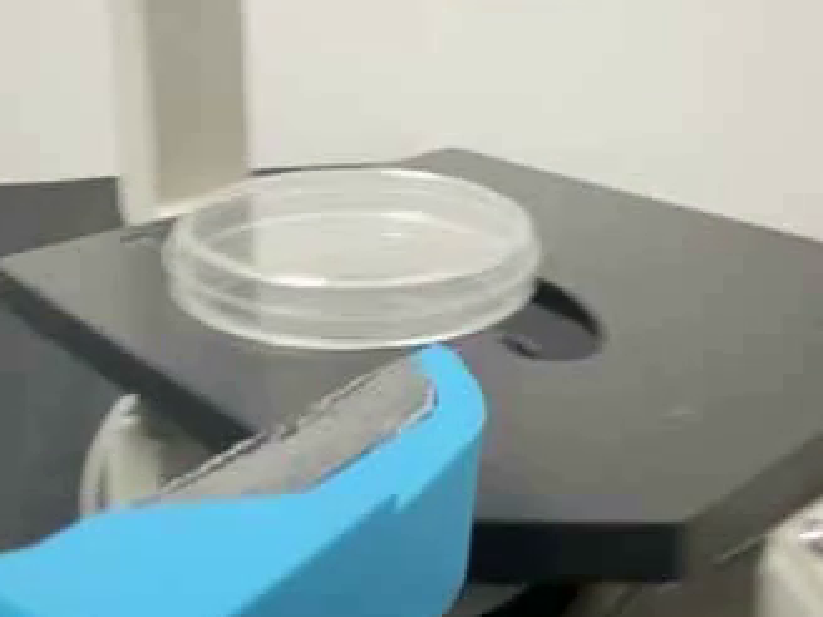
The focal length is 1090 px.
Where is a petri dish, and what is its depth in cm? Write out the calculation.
Pixel: (352, 249)
Edge pixels: (161, 259), (540, 259)
Size in the image = 540 - 161 = 379 px
Actual size: about 9.4 cm
Depth = focal length * actual size / size in the image = 1090 * 9.4 / 379 = 27.0 cm
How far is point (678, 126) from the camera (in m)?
0.794
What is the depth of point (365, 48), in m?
1.001
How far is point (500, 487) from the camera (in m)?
0.184
